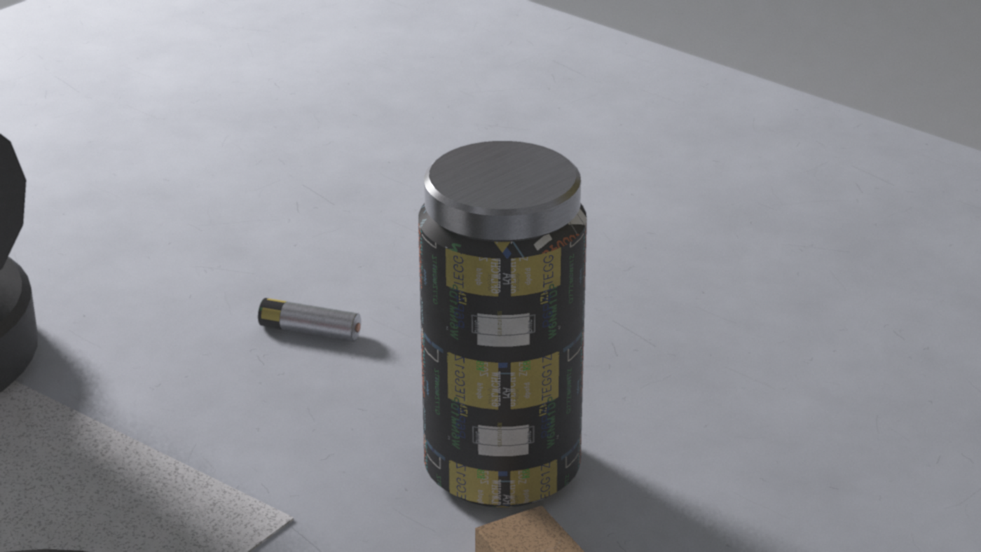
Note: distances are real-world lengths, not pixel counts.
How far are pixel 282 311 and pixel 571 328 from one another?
205 mm

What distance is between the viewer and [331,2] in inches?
53.15

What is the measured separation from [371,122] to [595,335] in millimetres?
270

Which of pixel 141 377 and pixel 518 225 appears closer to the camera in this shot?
pixel 518 225

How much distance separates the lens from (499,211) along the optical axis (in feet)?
2.582

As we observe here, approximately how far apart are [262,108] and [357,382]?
0.310 metres

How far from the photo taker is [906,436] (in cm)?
90.9

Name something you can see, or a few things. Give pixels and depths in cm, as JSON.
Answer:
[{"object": "jar", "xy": [502, 321], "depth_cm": 80.8}]

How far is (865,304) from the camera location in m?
1.009

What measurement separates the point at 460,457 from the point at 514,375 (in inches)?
2.00

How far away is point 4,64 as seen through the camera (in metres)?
1.265

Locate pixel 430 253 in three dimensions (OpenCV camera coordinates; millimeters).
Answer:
(-24, -9, 811)

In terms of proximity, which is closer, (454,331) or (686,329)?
(454,331)

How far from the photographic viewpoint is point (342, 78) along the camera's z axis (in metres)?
1.245

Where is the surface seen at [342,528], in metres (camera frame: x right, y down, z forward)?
(-0.063, 0.108, 0.851)

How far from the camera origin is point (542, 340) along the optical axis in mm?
818

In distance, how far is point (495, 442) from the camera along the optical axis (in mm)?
839

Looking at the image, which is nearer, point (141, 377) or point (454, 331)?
point (454, 331)
